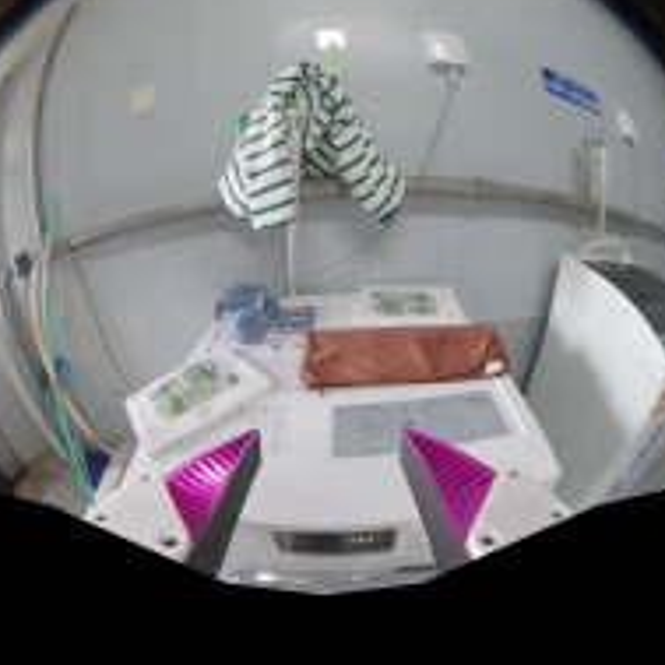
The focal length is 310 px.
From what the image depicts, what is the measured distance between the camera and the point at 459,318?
24.20 inches

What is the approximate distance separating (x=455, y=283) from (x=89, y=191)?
115.8 centimetres

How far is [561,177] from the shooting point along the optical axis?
2.006 feet

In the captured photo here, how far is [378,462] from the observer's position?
0.350 meters

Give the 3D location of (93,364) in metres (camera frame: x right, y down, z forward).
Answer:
(-1.002, 0.150, 0.996)

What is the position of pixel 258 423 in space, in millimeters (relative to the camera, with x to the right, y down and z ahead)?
(-106, 134, 425)

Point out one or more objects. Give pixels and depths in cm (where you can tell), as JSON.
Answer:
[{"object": "tiled wall", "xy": [142, 100], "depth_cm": 53.5}, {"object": "towel", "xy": [406, 357], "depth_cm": 51.8}, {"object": "machine stand small boxes", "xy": [195, 395], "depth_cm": 46.6}, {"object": "white washing machine", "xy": [353, 487], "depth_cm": 32.2}, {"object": "white appliance", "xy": [635, 353]}]

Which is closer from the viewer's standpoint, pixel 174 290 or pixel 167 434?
pixel 167 434

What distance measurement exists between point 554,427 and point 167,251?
4.056 ft

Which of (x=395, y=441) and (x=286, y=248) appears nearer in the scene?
(x=395, y=441)

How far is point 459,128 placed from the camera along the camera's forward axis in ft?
1.927

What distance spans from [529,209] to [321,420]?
2.520ft

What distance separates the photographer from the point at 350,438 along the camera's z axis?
39.2cm

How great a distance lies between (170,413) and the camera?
0.425 m

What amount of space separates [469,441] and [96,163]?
1.147 meters

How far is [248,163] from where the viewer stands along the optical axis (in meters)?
0.483

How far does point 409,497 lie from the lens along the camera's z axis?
300 mm

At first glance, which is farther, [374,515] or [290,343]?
[290,343]
